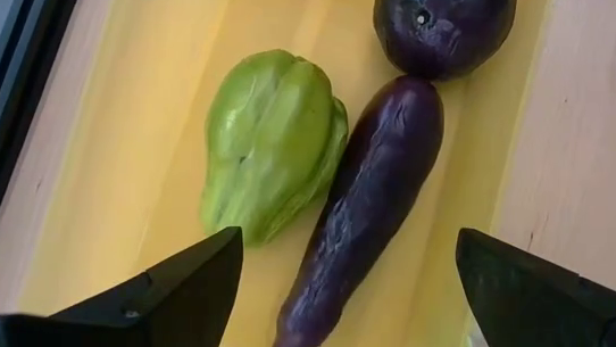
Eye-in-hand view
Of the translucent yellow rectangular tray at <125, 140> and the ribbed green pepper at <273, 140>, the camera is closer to the ribbed green pepper.
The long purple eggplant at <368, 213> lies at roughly seven inches from the camera.
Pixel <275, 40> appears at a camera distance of nine inches.
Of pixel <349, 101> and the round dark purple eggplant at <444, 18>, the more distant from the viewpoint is pixel <349, 101>.
